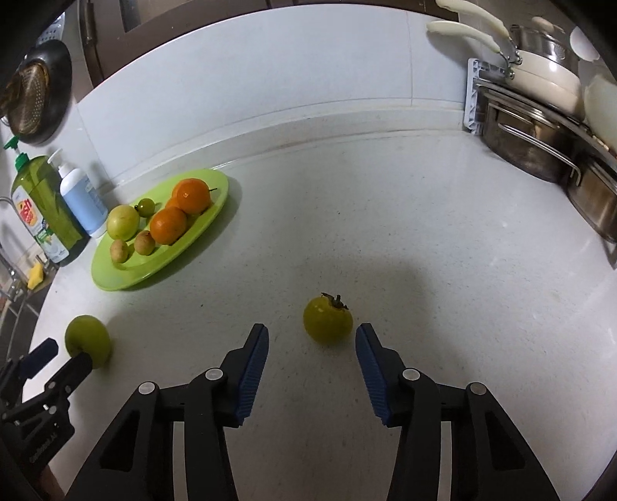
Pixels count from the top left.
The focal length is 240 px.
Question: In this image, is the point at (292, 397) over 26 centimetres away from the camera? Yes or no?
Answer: no

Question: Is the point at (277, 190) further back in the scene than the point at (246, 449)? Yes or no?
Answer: yes

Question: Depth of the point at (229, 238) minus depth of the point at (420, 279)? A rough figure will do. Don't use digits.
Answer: six centimetres

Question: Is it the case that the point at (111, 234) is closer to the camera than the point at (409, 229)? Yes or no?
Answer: no

